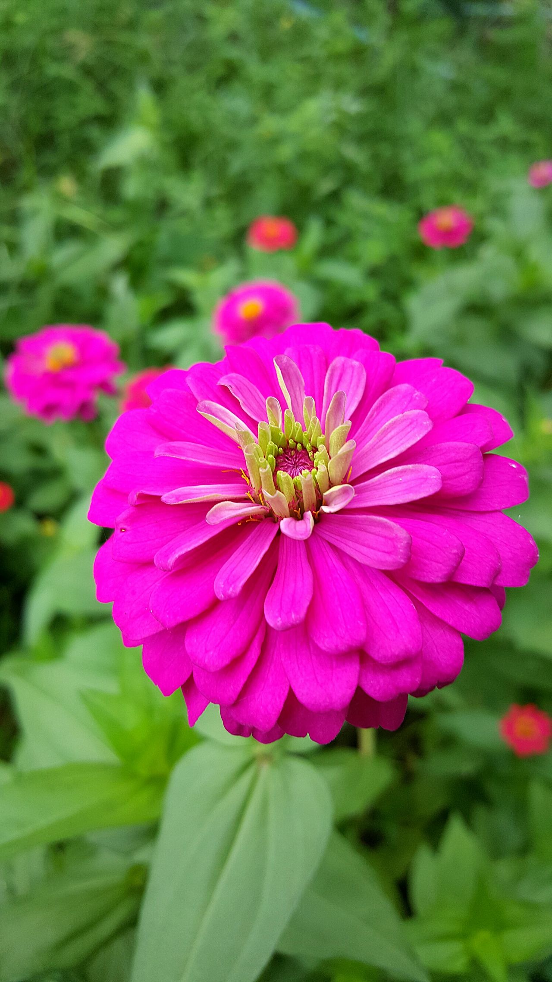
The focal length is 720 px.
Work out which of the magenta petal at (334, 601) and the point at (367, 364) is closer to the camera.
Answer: the magenta petal at (334, 601)
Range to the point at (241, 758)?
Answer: 203 millimetres
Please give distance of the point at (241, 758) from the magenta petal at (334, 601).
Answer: 77 millimetres
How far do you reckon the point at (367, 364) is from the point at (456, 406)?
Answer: 24 millimetres
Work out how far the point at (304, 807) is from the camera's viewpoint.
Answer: 187 millimetres
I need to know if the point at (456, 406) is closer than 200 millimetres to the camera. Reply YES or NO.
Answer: YES
